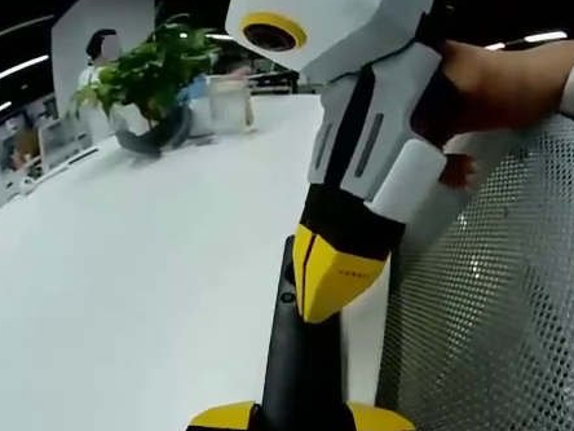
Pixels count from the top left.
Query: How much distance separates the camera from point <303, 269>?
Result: 11.9 centimetres
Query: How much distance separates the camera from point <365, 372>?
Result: 12.7 centimetres
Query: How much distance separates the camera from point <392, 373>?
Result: 12.7 centimetres
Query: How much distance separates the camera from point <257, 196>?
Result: 31.8 centimetres
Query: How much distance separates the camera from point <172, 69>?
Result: 51.5 centimetres
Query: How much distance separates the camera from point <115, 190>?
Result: 39.3 centimetres
